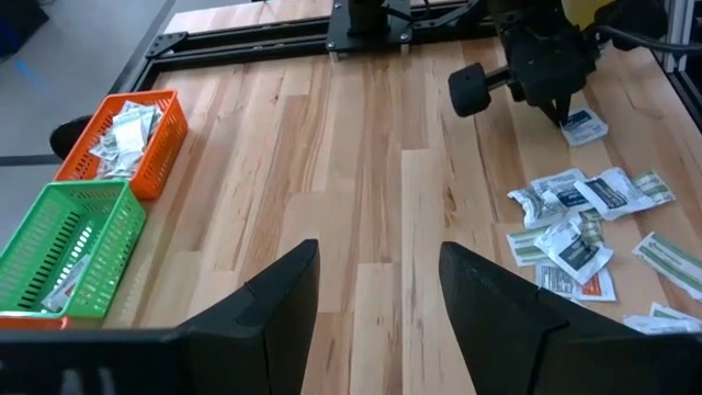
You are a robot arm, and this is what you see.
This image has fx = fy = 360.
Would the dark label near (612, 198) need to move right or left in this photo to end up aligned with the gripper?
left
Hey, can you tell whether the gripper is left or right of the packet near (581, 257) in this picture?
left
